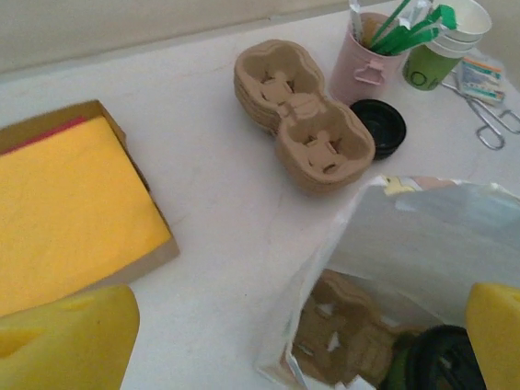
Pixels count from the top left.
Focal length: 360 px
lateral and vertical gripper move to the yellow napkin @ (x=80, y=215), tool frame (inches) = left by 9.5, down by 5.8
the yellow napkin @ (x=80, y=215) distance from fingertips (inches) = 15.2
